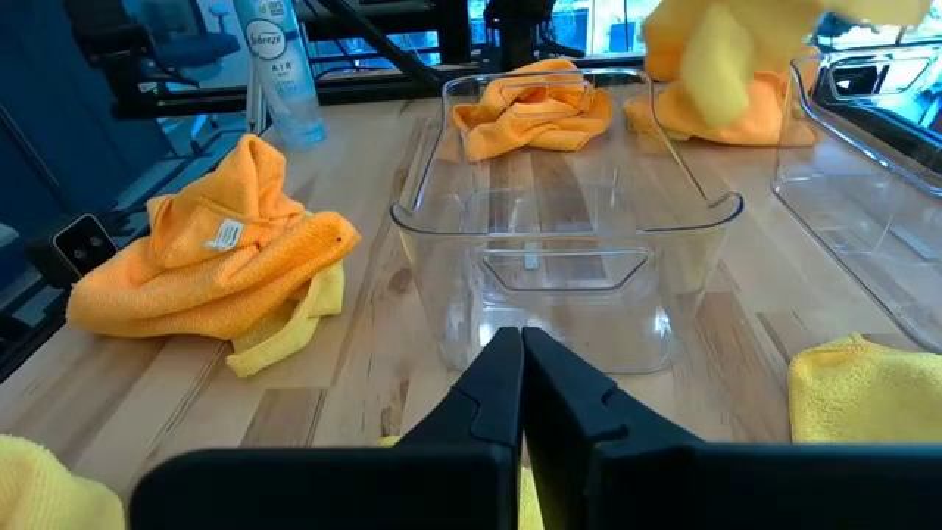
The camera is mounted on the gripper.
Is the separation between the orange towel at [233, 252] and the tool tip below 100 millimeters?
a: No
b: Yes
Answer: a
Is the separation between the yellow towel at [50, 501] and the tool tip below 100 millimeters?
a: No
b: Yes
Answer: a
